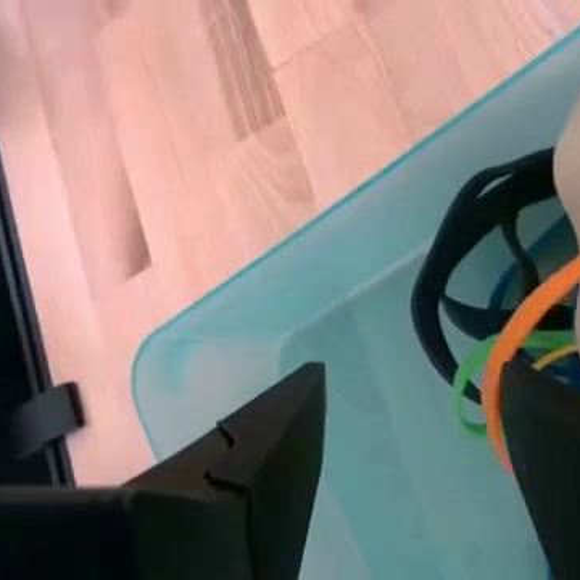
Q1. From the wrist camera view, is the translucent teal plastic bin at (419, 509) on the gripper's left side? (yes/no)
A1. No.

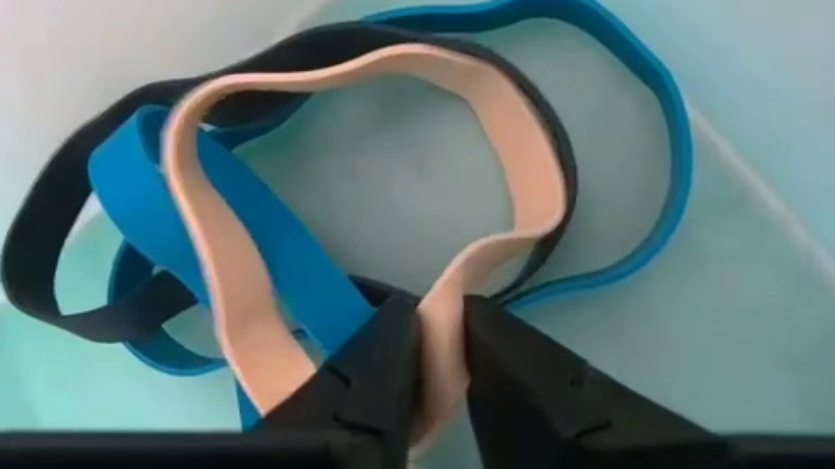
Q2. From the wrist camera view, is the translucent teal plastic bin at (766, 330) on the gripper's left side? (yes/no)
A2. No.

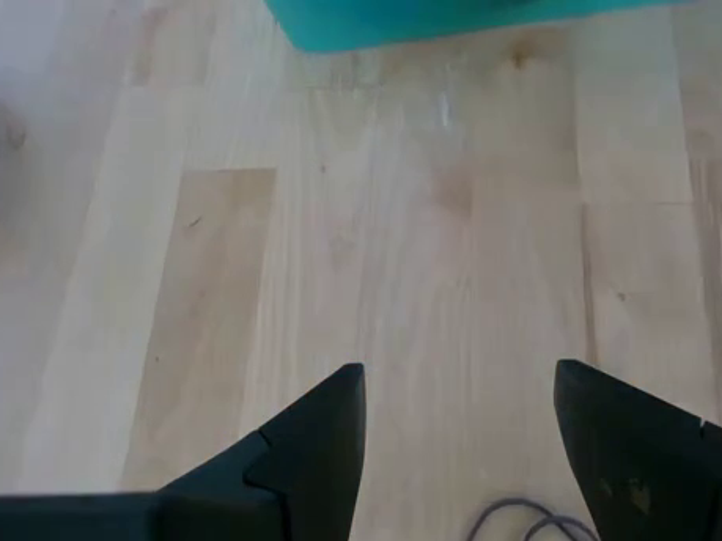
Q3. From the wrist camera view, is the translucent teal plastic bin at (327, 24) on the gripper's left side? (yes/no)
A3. Yes.

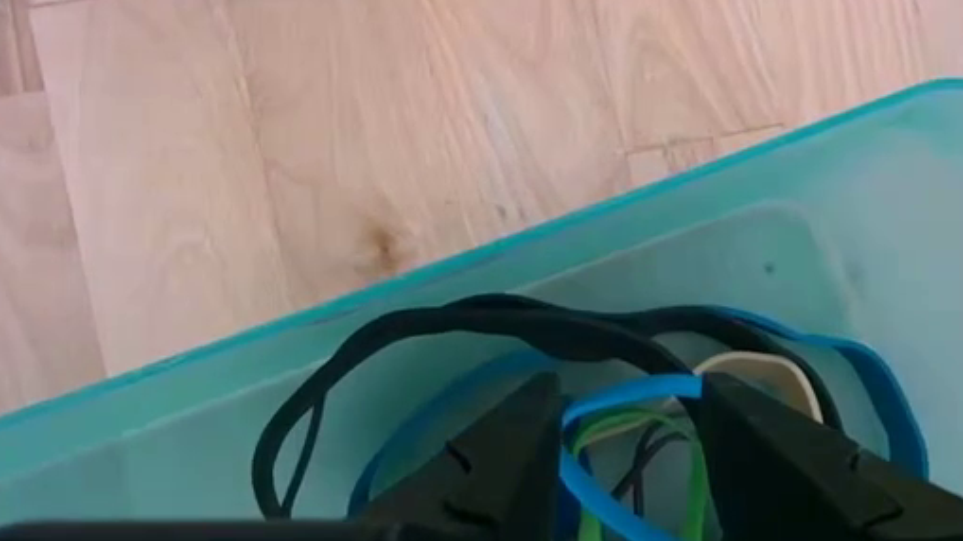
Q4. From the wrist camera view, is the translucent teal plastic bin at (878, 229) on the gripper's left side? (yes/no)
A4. No.

